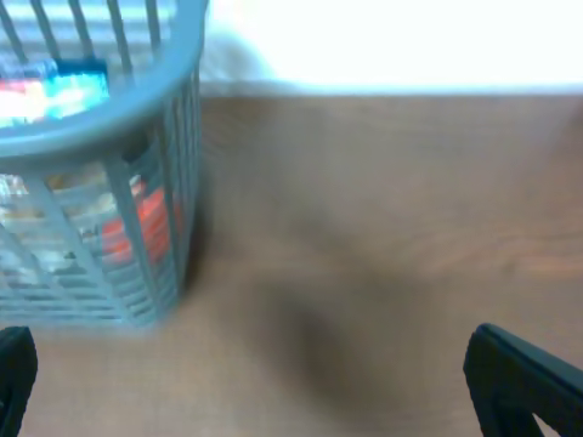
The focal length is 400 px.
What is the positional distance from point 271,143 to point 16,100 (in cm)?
32.6

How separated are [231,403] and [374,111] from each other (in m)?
0.468

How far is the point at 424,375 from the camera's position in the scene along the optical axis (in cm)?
36.7

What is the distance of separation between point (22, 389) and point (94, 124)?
9.6cm

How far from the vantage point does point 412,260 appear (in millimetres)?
446

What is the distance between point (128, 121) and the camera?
0.148 m

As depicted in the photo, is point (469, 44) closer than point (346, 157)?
No

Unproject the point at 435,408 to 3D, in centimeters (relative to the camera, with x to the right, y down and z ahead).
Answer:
(12.2, 16.3, 34.9)

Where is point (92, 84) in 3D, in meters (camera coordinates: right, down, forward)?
(-0.163, -0.110, 0.308)

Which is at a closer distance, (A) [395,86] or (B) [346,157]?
(B) [346,157]

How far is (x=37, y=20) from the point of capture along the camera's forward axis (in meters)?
0.357

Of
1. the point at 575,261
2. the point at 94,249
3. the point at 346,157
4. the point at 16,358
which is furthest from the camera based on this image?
the point at 346,157

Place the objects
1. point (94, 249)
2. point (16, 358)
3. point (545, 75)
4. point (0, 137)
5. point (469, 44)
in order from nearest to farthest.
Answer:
point (16, 358) < point (0, 137) < point (94, 249) < point (469, 44) < point (545, 75)

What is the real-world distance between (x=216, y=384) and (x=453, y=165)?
16.21 inches

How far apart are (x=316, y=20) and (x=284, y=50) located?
6.2cm

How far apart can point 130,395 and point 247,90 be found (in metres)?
0.480

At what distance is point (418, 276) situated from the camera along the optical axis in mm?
434

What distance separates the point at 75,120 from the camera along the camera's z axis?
0.142m

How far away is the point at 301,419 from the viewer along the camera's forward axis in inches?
13.15

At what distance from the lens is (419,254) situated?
0.453 meters

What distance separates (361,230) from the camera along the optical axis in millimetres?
469

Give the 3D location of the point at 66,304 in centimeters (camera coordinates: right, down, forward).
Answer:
(-17.3, 6.6, 28.6)

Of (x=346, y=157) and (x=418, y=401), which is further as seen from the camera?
(x=346, y=157)
